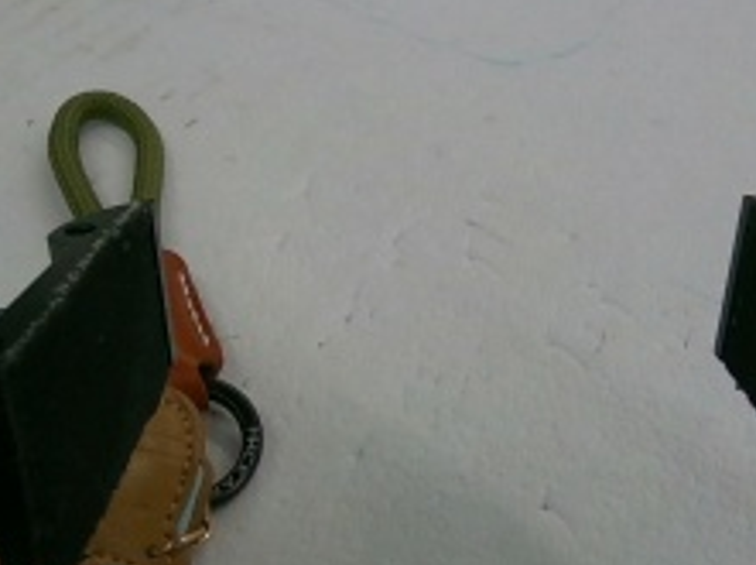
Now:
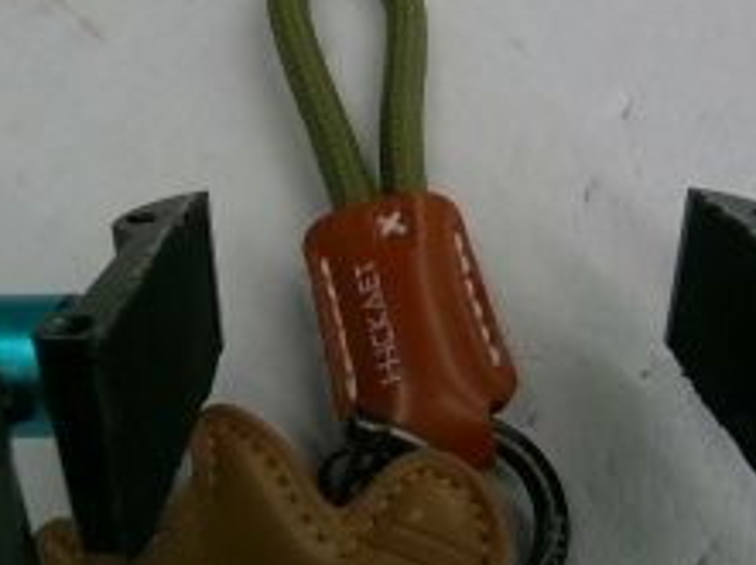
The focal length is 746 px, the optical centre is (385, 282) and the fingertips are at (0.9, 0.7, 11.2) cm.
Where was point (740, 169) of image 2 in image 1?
[383, 214]
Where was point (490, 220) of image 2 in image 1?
[213, 265]
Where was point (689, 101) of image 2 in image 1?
[348, 178]
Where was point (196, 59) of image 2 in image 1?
[2, 197]
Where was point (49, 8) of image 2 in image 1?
out of view
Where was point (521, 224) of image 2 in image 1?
[235, 265]
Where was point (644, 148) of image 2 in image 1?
[319, 211]
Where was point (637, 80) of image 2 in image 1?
[314, 170]
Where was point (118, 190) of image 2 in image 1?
out of view
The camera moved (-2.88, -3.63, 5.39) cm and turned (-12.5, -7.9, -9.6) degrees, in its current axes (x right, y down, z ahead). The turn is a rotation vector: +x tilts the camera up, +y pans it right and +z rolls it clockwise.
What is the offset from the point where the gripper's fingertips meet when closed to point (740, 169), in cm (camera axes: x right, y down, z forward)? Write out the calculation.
In image 1: (383, 214)
Lens distortion: small
Corrected for the turn = (383, 214) rotated by (12.5, 7.9, 9.6) degrees = (515, 52)
Disparity in x = 515 − 740 = -225 px
Pixels from centre = 515 − 385 = 130 px
Depth = (focal length × move right − pixels from centre × move ahead) / disparity = (746 × (-2.88) − 130 × 5.39) / (-225) = (-2148.48 − 700.7) / (-225) = -2849.18 / (-225) = 12.7 cm
Right of the camera = (x − centre x) × depth / focal length = (740 − 385) × 12.7 / 746 = 6.0 cm
Down from the camera = (y − centre y) × depth / focal length = (169 − 282) × 12.7 / 746 = -1.9 cm
From the fingertips = (right, down, depth) − fingertips = (6.0, -1.9, 12.7) − (0.9, 0.7, 11.2) = (5.1, -2.6, 1.5) cm
Would closing now pinch that exact spot? no
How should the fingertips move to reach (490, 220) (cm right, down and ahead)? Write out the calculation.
In image 1: (213, 265)
Lens distortion: small
Corrected for the turn = (213, 265) rotated by (12.5, 7.9, 9.6) degrees = (334, 81)
Disparity in x = 334 − 490 = -156 px
Pixels from centre = 334 − 385 = -51 px
Depth = (focal length × move right − pixels from centre × move ahead) / disparity = (746 × (-2.88) − (-51) × 5.39) / (-156) = (-2148.48 − (-274.89)) / (-156) = -1873.59 / (-156) = 12.0 cm
Right of the camera = (x − centre x) × depth / focal length = (490 − 385) × 12.0 / 746 = 1.7 cm
Down from the camera = (y − centre y) × depth / focal length = (220 − 282) × 12.0 / 746 = -1.0 cm
From the fingertips = (right, down, depth) − fingertips = (1.7, -1.0, 12.0) − (0.9, 0.7, 11.2) = (0.8, -1.7, 0.8) cm
Would closing now pinch that exact spot? maybe
